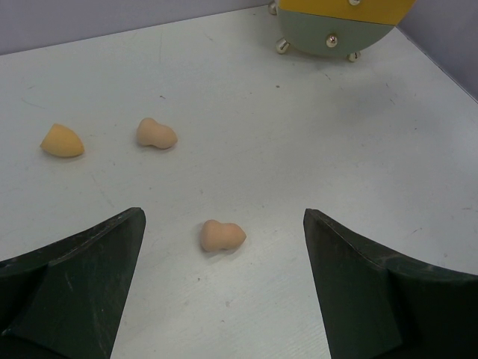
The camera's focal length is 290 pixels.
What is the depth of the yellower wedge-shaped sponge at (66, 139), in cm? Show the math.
Actual size ≈ 4.0 cm
Edges: (57, 157), (72, 130)
Apparent size = √((72 - 57)² + (157 - 130)²) = 31 px
Depth = focal length · actual size / apparent size = 290 · 4.0 / 31 = 37.4 cm
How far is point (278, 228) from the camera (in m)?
0.404
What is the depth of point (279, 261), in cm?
38.3
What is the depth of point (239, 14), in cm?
60.9
